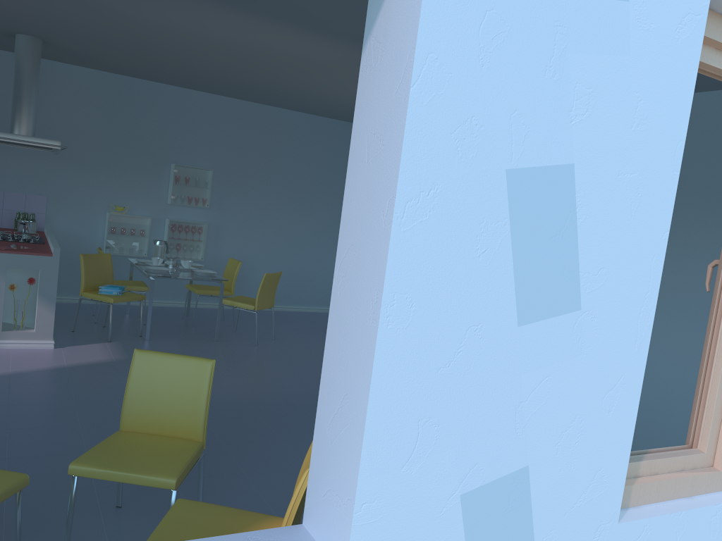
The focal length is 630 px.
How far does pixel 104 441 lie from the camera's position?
7.97ft

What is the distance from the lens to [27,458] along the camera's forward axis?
302 cm

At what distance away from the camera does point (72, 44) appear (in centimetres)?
546

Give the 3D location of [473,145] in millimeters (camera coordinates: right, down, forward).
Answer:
(209, -232, 1160)

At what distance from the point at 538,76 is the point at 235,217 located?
21.6 feet

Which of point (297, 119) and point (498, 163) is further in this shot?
point (297, 119)

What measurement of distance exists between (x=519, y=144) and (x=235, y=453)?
2702 mm

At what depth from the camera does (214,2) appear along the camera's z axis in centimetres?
371

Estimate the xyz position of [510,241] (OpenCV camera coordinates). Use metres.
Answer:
(0.30, -0.06, 1.24)

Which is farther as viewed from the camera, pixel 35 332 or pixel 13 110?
pixel 13 110

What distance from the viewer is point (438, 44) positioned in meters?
1.09

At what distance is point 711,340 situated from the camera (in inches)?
71.9

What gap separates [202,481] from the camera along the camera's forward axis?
8.60 feet

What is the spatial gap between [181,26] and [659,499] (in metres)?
4.09

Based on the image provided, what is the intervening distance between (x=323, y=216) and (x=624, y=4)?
686 cm

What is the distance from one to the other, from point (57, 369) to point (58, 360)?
0.24m

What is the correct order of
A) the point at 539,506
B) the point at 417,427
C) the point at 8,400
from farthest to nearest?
the point at 8,400, the point at 539,506, the point at 417,427

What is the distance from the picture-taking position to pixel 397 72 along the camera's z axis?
112cm

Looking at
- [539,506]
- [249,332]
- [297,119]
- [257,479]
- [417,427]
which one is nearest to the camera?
[417,427]

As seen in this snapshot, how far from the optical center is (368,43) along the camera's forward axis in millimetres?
1223

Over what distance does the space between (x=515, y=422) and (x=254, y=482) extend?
209 cm

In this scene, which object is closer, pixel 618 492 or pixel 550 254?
pixel 550 254

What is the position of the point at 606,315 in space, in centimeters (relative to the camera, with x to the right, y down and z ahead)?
(55, 10, 140)
